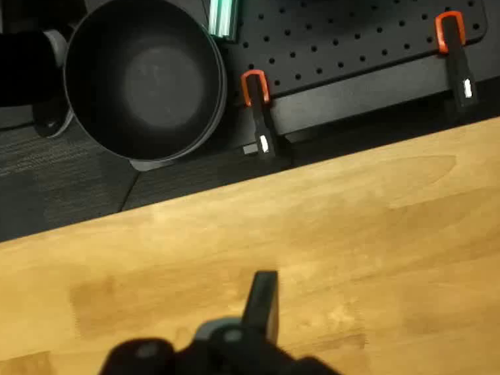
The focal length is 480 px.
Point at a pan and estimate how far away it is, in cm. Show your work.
Position in the image: (155, 81)
Edges: (89, 135), (200, 24)
Span in pixels = √((200 - 89)² + (135 - 24)²) = 157 px
Actual span ≈ 17.7 cm
Depth = focal length × actual span / span in pixels = 480 × 17.7 / 157 = 54.1 cm
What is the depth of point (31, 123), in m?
1.437
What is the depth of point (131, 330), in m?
0.613
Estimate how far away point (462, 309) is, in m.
0.553
